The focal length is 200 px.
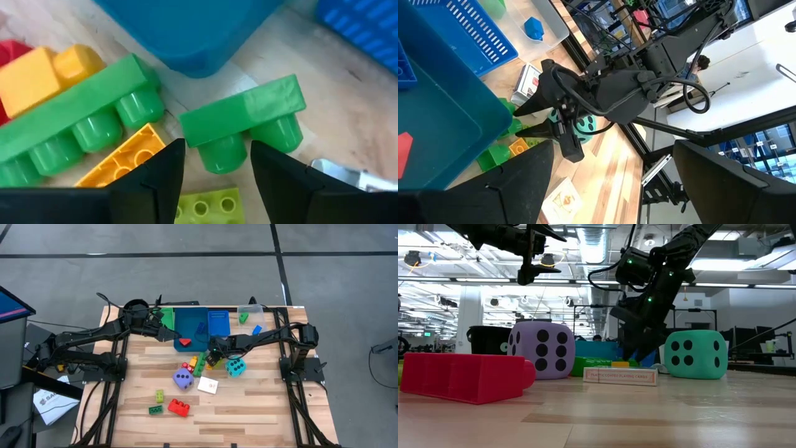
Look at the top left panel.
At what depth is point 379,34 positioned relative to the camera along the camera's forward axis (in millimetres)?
104

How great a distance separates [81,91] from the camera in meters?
0.116

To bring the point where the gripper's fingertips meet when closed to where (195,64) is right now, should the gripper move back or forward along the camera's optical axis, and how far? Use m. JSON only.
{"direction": "back", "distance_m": 0.023}

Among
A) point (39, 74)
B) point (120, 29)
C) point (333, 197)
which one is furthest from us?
point (120, 29)

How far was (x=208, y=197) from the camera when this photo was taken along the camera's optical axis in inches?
4.80

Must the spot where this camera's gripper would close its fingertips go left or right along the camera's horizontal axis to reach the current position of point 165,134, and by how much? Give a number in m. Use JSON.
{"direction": "left", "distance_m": 0.033}

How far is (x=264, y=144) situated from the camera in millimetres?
98

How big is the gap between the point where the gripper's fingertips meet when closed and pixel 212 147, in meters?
0.004

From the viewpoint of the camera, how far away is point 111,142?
12.5cm

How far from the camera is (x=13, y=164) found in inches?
4.88

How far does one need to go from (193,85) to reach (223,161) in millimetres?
57

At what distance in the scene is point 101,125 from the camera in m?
0.120

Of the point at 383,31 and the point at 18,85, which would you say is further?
the point at 18,85

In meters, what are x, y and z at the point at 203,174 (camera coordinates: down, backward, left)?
(0.040, -0.134, -0.003)

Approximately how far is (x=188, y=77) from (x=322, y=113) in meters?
0.091

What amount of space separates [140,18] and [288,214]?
0.496 ft

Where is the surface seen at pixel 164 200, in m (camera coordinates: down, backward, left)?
(0.029, -0.068, 0.012)

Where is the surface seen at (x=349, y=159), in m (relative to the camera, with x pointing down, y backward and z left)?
(0.028, -0.123, -0.092)

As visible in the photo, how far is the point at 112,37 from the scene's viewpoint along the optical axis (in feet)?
0.499

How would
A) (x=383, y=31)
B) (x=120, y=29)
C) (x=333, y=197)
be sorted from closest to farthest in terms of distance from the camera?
1. (x=333, y=197)
2. (x=383, y=31)
3. (x=120, y=29)

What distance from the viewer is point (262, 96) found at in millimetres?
101

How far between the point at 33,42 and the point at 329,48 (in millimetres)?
221

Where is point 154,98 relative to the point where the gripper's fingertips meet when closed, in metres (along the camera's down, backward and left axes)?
(-0.027, -0.013, 0.037)

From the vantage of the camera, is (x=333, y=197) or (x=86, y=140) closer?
(x=333, y=197)

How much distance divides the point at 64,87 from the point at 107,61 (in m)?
0.040

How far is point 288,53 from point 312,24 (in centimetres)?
2.6
